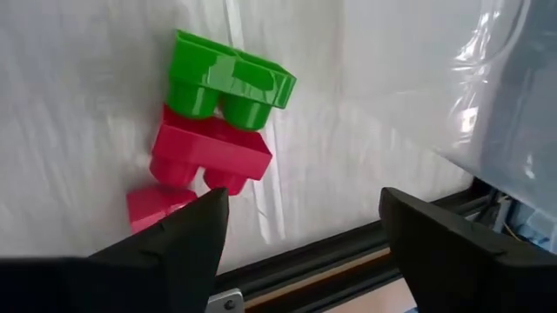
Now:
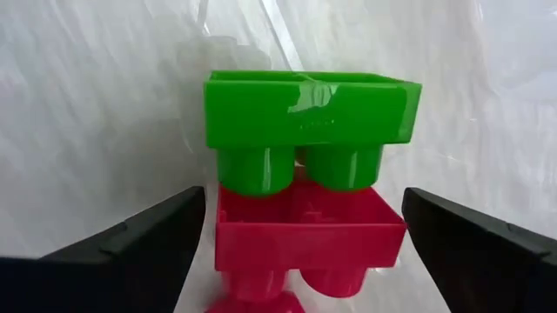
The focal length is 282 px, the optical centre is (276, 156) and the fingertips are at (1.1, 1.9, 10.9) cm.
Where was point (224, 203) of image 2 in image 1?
[165, 116]
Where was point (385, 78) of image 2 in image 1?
[281, 69]
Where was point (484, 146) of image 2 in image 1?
[335, 130]
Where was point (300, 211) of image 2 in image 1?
[213, 133]
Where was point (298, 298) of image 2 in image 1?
[197, 195]
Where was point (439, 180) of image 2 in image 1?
[304, 145]
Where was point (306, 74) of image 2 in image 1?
[238, 51]
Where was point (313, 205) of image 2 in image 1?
[222, 133]
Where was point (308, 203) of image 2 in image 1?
[219, 130]
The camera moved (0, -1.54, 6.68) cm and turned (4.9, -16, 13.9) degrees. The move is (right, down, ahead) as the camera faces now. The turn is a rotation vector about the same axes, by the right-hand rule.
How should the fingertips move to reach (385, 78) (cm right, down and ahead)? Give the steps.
Match in image 1: (281, 69)
Lens distortion: small
Without the rotation = (281, 69) rotated by (-4.9, 16, -13.9) degrees = (342, 84)
Disparity in x = 342 - 385 = -43 px
Pixels from centre = 342 - 276 = 66 px
Depth = (focal length * move right - pixels from centre * move ahead) / disparity = (282 * 0 - 66 * 6.68) / (-43) = (0 - 440.88) / (-43) = -440.88 / (-43) = 10.3 cm
Right of the camera = (x - centre x) * depth / focal length = (385 - 276) * 10.3 / 282 = 4.0 cm
Down from the camera = (y - centre y) * depth / focal length = (78 - 156) * 10.3 / 282 = -2.8 cm
From the fingertips = (right, down, depth) - fingertips = (4.0, -2.8, 10.3) - (1.1, 1.9, 10.9) = (2.9, -4.7, -0.6) cm
Between the fingers? no
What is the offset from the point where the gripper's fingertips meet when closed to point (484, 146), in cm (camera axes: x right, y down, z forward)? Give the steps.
Match in image 1: (335, 130)
Lens distortion: small
Without the rotation = (335, 130) rotated by (-4.9, 16, -13.9) degrees = (417, 128)
Disparity in x = 417 - 484 = -67 px
Pixels from centre = 417 - 276 = 141 px
Depth = (focal length * move right - pixels from centre * move ahead) / disparity = (282 * 0 - 141 * 6.68) / (-67) = (0 - 941.88) / (-67) = -941.88 / (-67) = 14.1 cm
Right of the camera = (x - centre x) * depth / focal length = (484 - 276) * 14.1 / 282 = 10.4 cm
Down from the camera = (y - centre y) * depth / focal length = (146 - 156) * 14.1 / 282 = -0.5 cm
From the fingertips = (right, down, depth) - fingertips = (10.4, -0.5, 14.1) - (1.1, 1.9, 10.9) = (9.3, -2.4, 3.2) cm
Between the fingers? no
